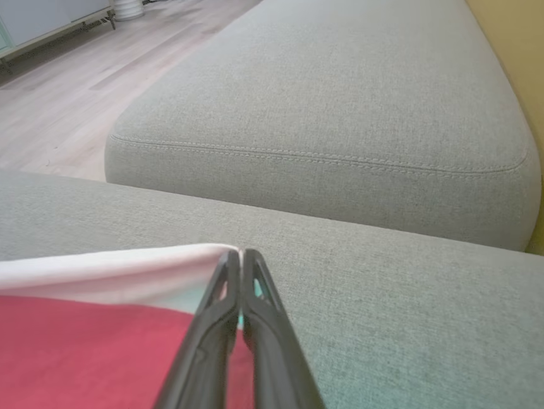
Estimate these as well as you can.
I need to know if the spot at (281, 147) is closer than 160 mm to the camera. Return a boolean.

False

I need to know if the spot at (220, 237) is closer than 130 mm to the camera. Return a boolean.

False

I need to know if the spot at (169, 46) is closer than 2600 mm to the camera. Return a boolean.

True

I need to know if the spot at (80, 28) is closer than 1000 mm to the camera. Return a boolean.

False

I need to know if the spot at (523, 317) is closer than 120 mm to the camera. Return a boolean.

False

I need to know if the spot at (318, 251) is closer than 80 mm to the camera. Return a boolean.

False

